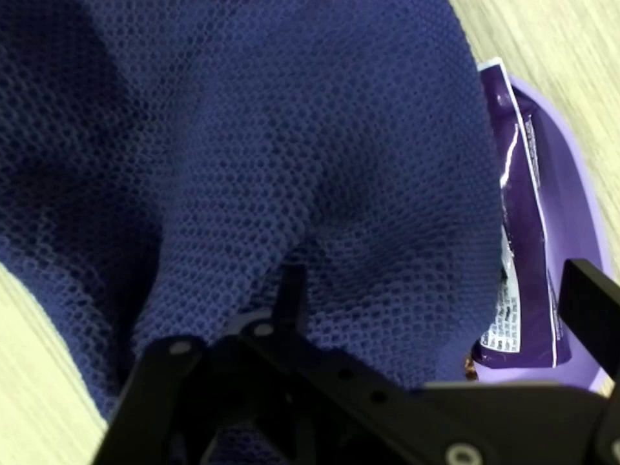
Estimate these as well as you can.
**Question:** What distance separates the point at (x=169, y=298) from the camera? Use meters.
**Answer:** The point at (x=169, y=298) sits about 0.195 meters away.

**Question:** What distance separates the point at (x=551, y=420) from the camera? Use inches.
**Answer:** It's roughly 3.2 inches from the lens.

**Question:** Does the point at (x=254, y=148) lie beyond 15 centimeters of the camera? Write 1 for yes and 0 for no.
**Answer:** 1

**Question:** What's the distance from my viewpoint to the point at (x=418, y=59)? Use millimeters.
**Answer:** The point at (x=418, y=59) sits about 182 millimeters away.

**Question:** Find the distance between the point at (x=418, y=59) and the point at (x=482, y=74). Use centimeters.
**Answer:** I get 2.6 centimeters.

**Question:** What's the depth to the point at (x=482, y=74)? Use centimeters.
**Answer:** Depth: 18.0 centimeters.

